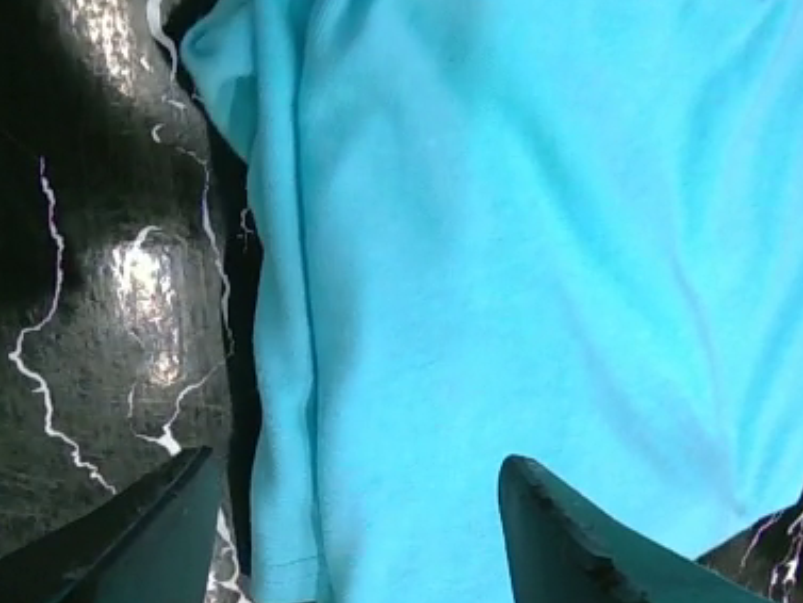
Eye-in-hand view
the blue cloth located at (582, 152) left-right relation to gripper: right
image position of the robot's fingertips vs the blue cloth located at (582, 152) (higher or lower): lower
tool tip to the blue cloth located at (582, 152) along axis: 7.5 cm
